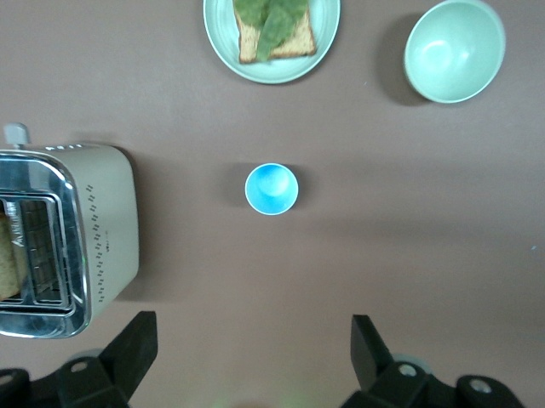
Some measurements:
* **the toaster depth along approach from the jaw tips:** 24.5 cm
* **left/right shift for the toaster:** 24.9 cm left
